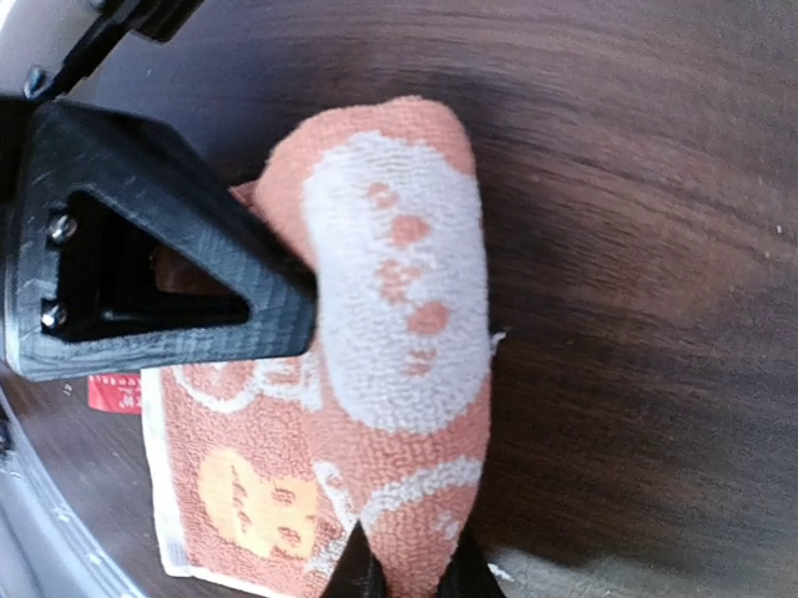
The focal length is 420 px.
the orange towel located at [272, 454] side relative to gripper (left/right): left
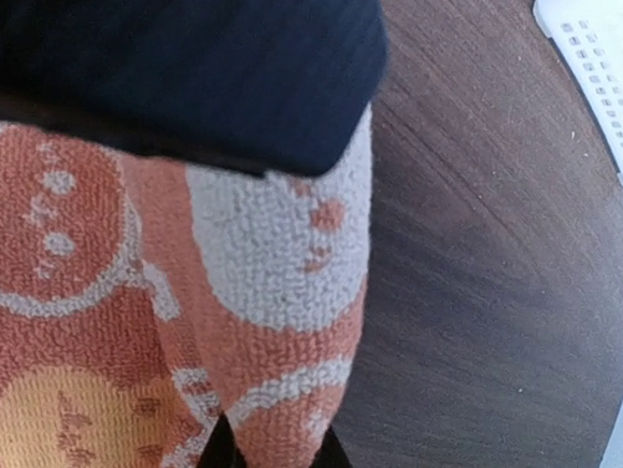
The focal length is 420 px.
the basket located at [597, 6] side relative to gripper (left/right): right
